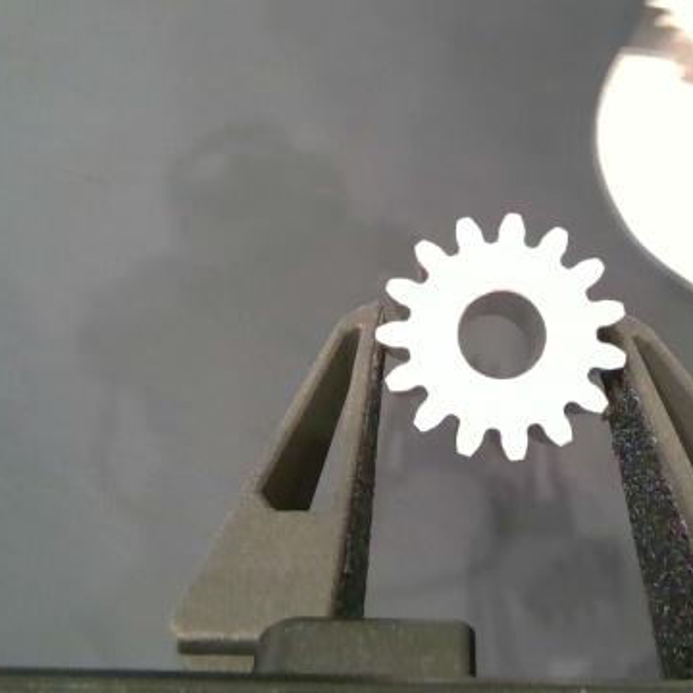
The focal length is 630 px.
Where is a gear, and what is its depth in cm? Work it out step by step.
Location: (501, 272)
Edges: (380, 342), (595, 333)
Size in the image = √((595 - 380)² + (342 - 333)²) = 215 px
True size ≈ 3.6 cm
Distance = focal length · true size / size in the image = 630 · 3.6 / 215 = 10.5 cm
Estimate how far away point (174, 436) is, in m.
0.228
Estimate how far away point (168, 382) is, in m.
0.231
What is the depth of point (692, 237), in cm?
24.2
